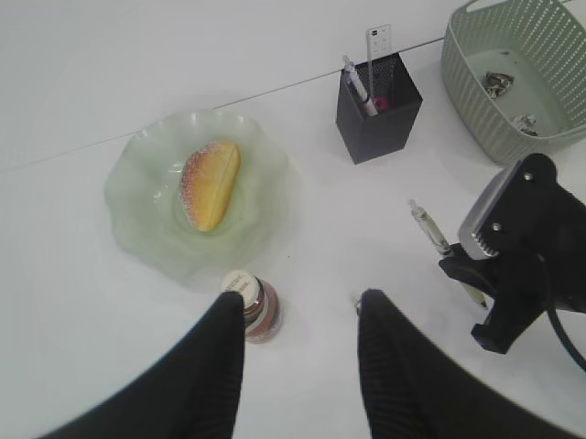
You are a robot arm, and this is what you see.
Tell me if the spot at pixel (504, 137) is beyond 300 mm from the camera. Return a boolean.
true

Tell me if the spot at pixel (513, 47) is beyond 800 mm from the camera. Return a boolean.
false

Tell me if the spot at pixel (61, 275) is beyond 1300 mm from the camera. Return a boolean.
false

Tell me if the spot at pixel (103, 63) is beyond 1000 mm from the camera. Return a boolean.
false

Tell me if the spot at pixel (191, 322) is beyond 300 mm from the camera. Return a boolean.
true

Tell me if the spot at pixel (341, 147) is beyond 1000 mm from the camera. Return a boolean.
false

